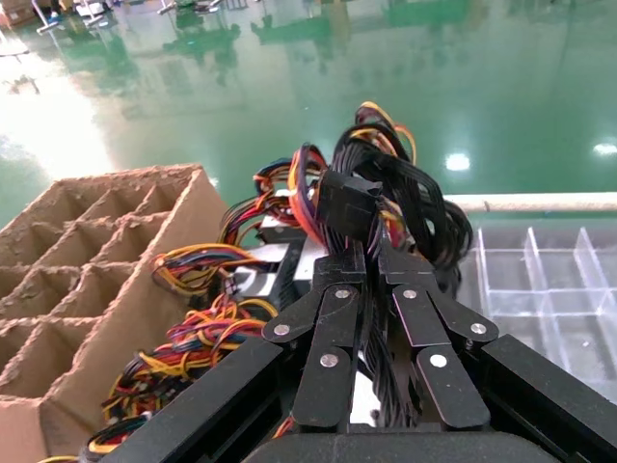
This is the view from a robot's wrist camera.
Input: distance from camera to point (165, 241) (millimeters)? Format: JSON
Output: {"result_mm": 547}
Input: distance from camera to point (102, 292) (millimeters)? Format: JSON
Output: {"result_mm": 548}
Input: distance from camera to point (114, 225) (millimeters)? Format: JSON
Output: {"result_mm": 626}
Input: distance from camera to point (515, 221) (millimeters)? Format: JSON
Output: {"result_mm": 670}
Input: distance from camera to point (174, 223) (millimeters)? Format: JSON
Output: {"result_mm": 570}
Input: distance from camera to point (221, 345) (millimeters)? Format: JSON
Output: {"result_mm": 360}
